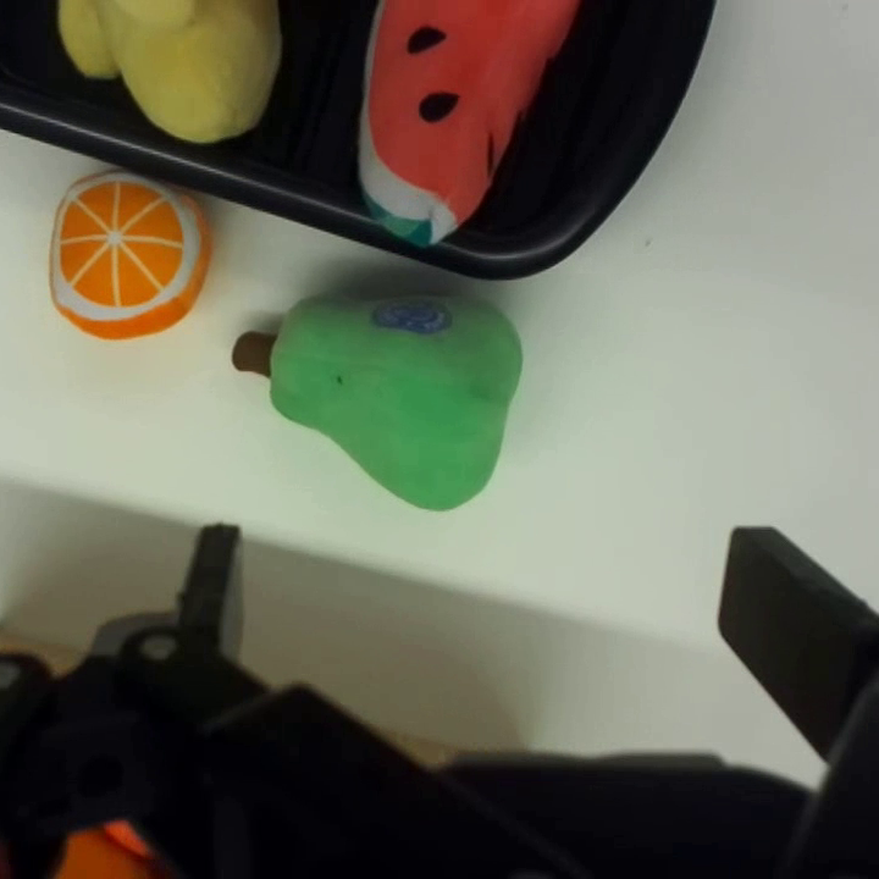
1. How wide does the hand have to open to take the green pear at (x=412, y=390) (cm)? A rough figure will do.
8cm
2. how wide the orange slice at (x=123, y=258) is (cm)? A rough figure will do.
5cm
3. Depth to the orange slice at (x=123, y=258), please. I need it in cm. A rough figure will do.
29cm
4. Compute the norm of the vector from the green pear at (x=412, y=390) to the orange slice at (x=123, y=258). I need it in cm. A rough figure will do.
10cm
